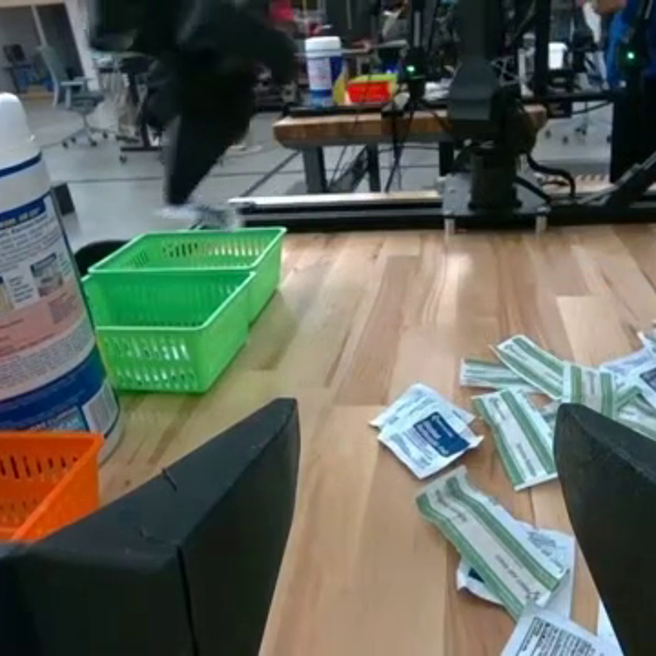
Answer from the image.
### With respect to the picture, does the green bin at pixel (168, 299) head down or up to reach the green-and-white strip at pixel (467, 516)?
Down

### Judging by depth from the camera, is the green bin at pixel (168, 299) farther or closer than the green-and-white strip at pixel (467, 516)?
Farther

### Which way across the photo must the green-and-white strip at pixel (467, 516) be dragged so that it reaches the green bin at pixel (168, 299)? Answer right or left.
Left

